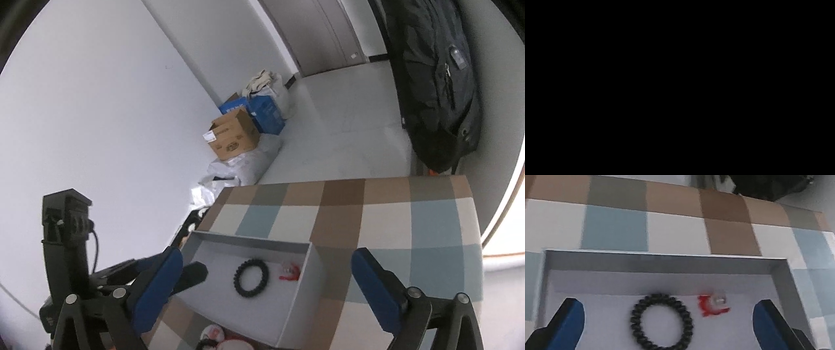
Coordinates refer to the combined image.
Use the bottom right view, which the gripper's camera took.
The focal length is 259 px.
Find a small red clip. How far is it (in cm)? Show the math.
Pixel: (713, 305)
Edges: (698, 306), (726, 302)
Span in pixels = sqrt((726 - 698)^2 + (306 - 302)^2) = 28 px
Real span ≈ 2.4 cm
Distance = focal length * real span / span in pixels = 259 * 2.4 / 28 = 22.2 cm
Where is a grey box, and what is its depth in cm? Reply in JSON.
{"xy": [664, 258], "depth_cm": 16.9}
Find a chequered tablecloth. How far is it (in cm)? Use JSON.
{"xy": [617, 220], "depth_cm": 25.2}
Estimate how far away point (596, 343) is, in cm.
17.5
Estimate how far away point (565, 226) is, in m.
0.23
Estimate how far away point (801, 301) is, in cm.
17.0
